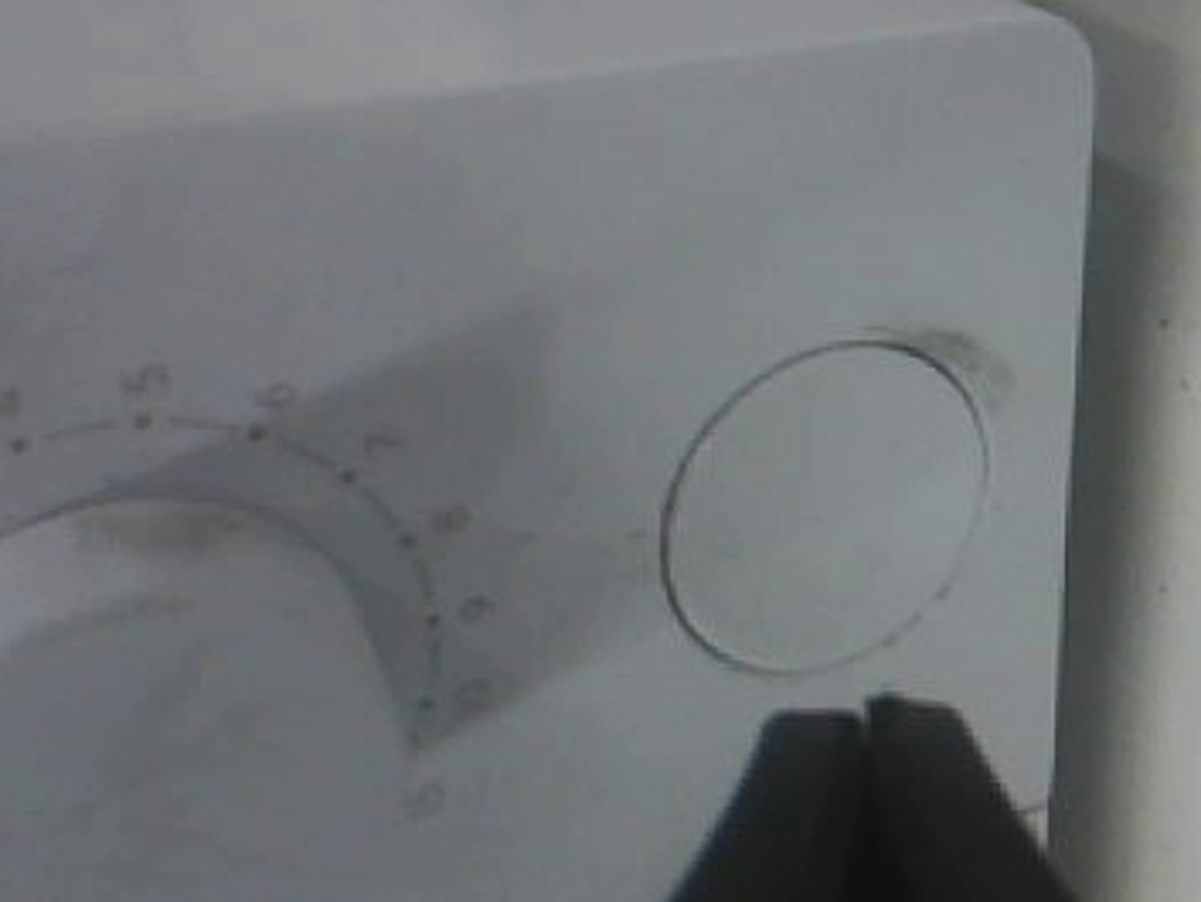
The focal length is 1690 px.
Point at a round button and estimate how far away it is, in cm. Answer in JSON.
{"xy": [828, 512], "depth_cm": 16.3}
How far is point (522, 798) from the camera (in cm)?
15.8
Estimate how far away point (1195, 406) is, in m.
0.185
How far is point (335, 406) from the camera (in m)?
0.135
